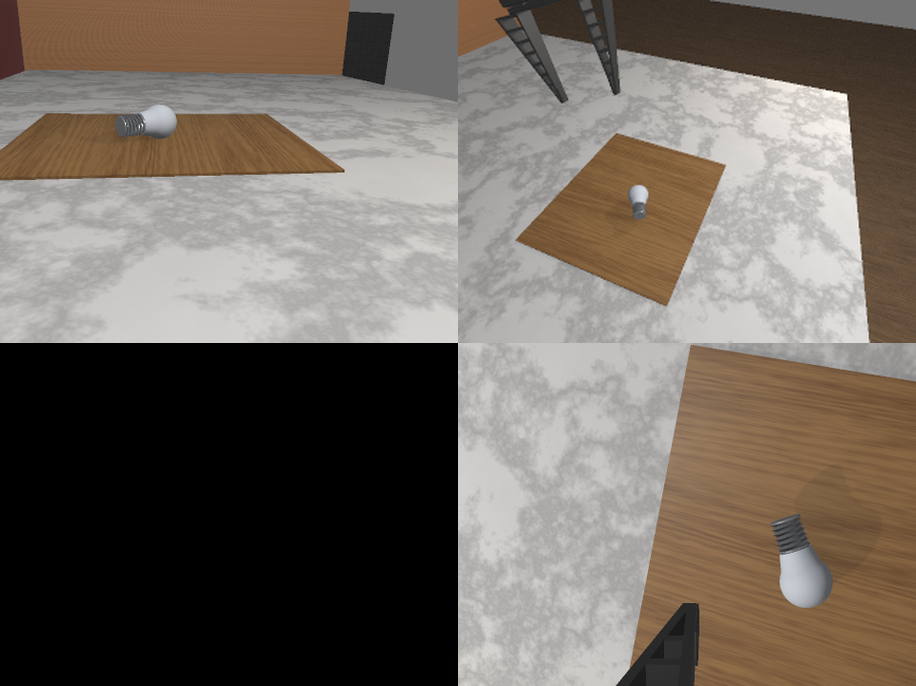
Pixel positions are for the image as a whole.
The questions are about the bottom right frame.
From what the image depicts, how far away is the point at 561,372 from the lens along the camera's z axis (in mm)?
485

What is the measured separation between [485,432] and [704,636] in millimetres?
292

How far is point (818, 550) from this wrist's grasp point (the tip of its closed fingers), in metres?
0.272

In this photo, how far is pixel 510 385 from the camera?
0.503 m

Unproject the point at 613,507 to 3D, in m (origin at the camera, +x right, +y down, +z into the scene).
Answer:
(-0.069, -0.007, 0.483)

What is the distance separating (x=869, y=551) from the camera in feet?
1.354

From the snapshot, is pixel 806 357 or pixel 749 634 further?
pixel 749 634

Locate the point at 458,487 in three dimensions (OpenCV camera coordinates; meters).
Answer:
(-0.232, -0.027, 0.535)

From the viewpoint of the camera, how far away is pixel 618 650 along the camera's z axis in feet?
1.634

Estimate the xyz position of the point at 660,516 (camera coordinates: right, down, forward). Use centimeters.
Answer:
(-2.3, 0.2, 46.6)

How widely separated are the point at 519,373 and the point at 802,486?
28.7 centimetres

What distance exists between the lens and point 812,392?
1.356 feet

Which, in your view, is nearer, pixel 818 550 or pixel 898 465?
pixel 898 465

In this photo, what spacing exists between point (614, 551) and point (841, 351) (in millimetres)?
264

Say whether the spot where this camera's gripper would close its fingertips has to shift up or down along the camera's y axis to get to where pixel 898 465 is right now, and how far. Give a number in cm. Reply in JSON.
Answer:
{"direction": "up", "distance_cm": 7.1}

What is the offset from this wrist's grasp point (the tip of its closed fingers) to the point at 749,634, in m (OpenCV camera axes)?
(0.014, 0.072, 0.290)

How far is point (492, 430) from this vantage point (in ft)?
1.690

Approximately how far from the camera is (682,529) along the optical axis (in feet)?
1.512

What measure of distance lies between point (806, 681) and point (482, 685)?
34.0 centimetres

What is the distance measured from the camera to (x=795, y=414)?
0.419m

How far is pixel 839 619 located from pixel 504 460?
1.140ft

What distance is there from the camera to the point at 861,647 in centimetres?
42.3
